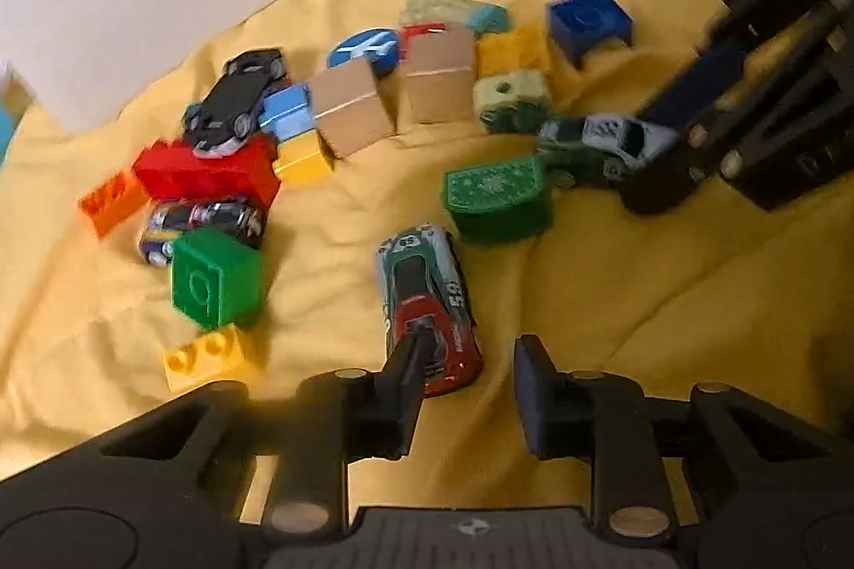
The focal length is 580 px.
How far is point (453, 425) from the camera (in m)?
0.16
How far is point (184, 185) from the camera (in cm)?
23.0
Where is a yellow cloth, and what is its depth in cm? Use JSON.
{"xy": [25, 333], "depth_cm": 21.2}
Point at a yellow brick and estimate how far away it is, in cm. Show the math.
Location: (299, 163)
Opposite edges: (289, 139), (311, 183)
Apparent span = sqrt((311 - 289)^2 + (183 - 139)^2) = 49 px
Actual span: about 2.1 cm
Depth = focal length * actual span / apparent span = 580 * 2.1 / 49 = 24.9 cm
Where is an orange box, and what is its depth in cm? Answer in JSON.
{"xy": [119, 195], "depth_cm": 23.7}
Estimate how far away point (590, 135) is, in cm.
19.9
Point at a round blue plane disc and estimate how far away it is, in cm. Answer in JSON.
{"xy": [384, 41], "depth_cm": 27.0}
